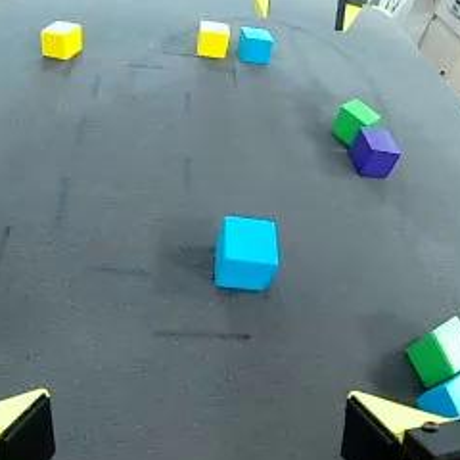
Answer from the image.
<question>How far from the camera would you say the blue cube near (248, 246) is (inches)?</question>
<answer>8.7</answer>
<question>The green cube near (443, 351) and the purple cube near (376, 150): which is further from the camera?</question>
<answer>purple cube</answer>
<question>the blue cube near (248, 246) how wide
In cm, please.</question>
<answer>3.4</answer>
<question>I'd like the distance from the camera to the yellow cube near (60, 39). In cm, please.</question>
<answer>34.2</answer>
